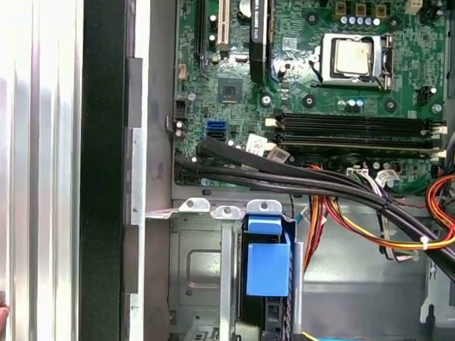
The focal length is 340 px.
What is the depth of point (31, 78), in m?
0.314
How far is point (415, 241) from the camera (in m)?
0.243
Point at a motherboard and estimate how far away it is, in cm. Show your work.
Pixel: (330, 83)
Edges: (175, 89), (443, 96)
Span in pixels = √((443 − 175)² + (96 − 89)²) = 268 px
True span ≈ 24.5 cm
Distance = focal length × true span / span in pixels = 340 × 24.5 / 268 = 31.1 cm
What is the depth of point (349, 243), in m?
0.329
